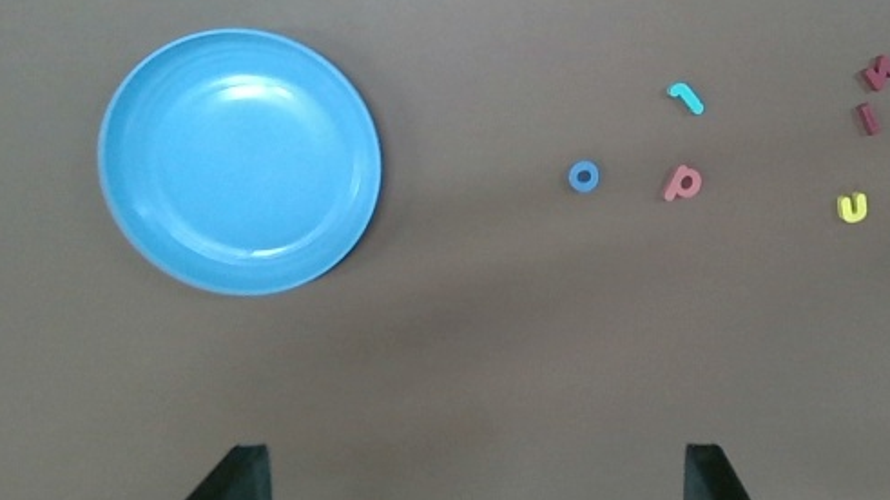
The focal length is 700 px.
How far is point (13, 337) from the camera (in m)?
0.535
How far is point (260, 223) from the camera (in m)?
0.539
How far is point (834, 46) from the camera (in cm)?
58.5
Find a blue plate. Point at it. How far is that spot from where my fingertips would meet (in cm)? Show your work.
Where the fingertips would meet: pixel (480, 459), depth ≈ 16.4 cm
Blue plate: pixel (241, 151), depth ≈ 52.8 cm
Ahead = object depth - fingertip depth = 52.8 - 16.4 = 36.4 cm
Right of the fingertips ≈ -20.2 cm
Down from the fingertips ≈ -9.5 cm
Distance = √(ahead² + right² + down²) = √(36.4² + (-20.2)² + (-9.5)²) = 42.7 cm
